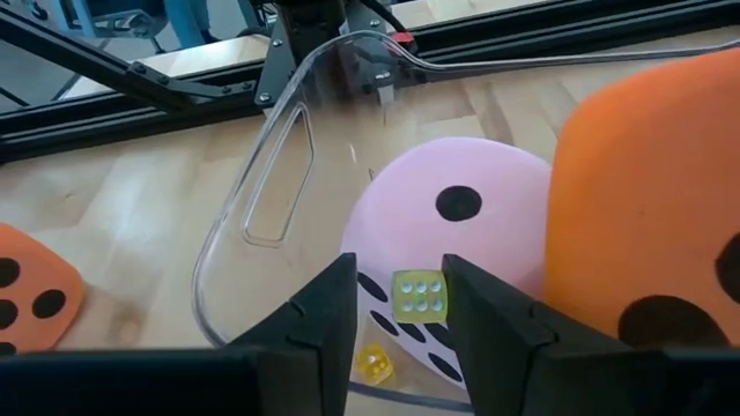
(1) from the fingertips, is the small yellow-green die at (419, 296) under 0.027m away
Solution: yes
